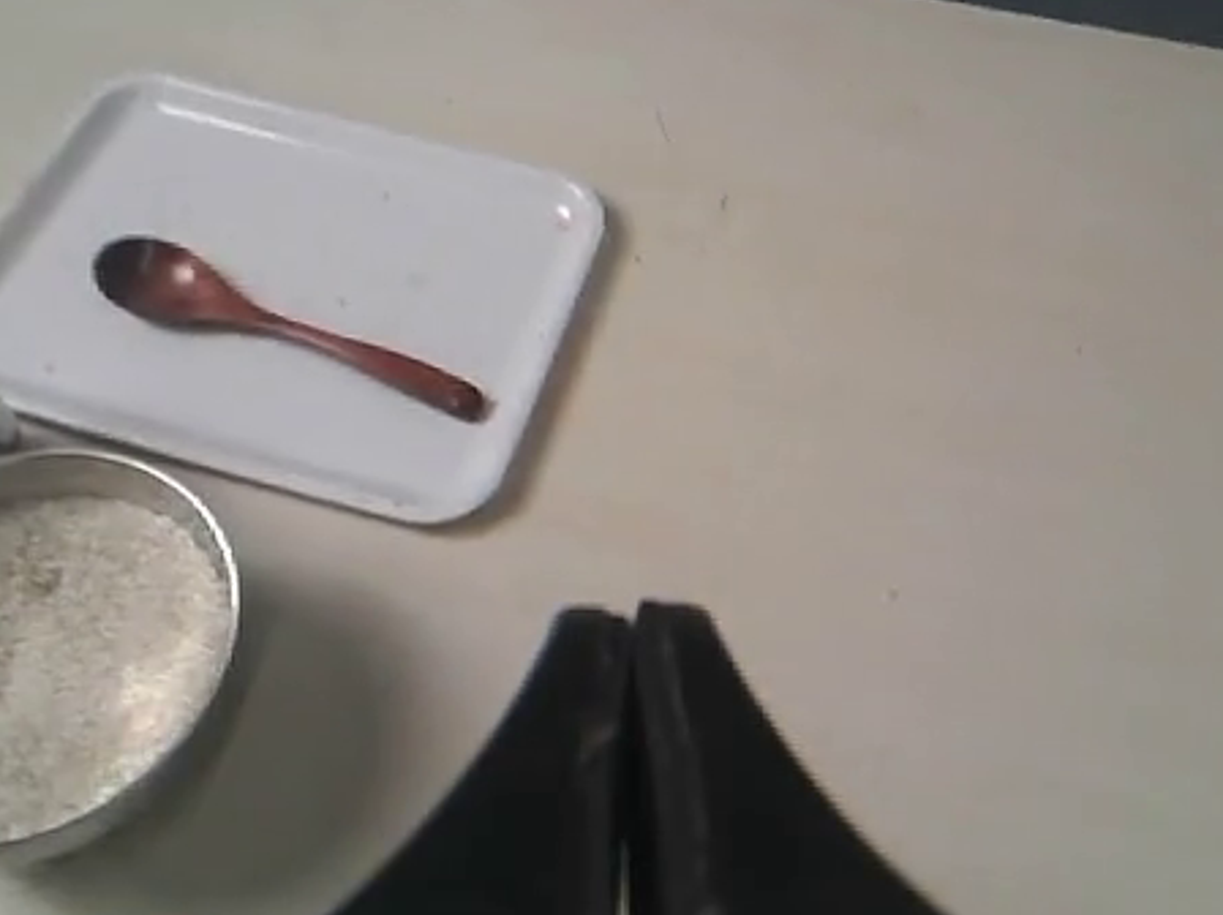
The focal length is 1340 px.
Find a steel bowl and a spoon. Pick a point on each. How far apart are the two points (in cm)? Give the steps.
Steel bowl: pixel (36, 475), depth ≈ 46.9 cm
Spoon: pixel (159, 279), depth ≈ 59.4 cm
Difference across the image ≈ 7.4 cm
Depth difference = 59.4 - 46.9 = 12.5 cm
Total distance = sqrt(difference across the image^2 + depth difference^2) = sqrt(7.4^2 + 12.5^2) = 14.5 cm
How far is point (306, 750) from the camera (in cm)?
48.4
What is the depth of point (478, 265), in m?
0.616
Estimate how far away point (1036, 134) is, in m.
0.690
